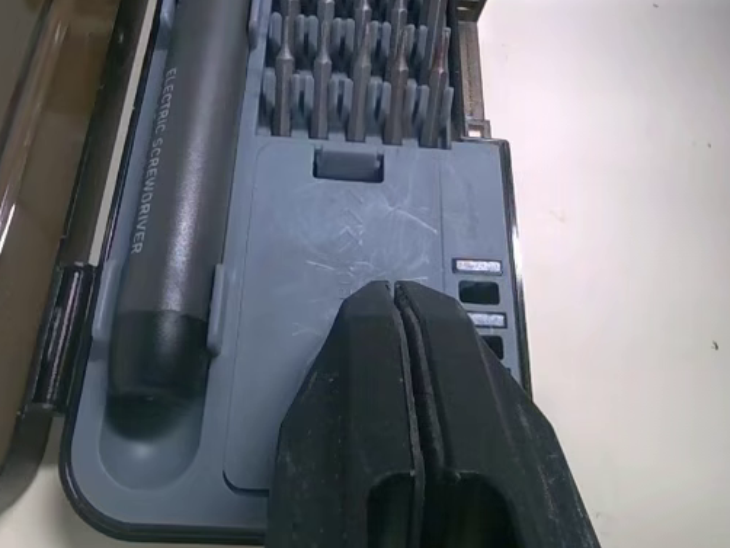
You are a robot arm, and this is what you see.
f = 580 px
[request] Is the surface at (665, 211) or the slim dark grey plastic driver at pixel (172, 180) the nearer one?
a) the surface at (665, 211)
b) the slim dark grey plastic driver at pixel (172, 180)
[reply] b
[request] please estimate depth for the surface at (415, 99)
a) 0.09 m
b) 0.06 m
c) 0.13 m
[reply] c
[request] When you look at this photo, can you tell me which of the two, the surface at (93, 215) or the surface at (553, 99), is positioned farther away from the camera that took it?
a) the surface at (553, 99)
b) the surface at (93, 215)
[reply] a
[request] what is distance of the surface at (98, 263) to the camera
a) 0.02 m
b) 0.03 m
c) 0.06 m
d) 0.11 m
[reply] d
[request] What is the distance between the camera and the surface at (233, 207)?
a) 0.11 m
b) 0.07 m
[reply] a
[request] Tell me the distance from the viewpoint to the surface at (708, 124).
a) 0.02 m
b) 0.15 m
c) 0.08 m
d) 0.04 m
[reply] b
